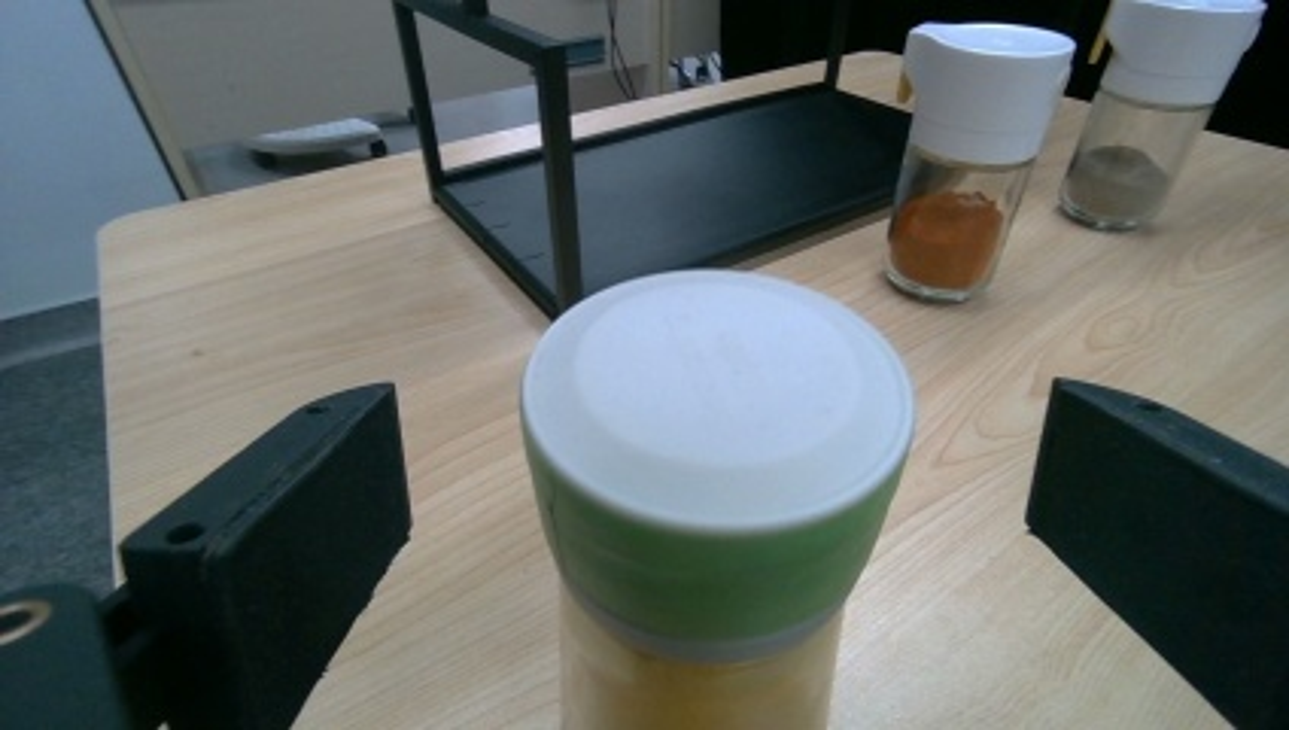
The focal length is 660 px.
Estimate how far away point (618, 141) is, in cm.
54.6
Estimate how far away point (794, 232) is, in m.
0.43
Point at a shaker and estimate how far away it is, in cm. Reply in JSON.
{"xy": [1178, 38], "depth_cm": 39.4}
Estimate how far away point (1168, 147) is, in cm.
41.8
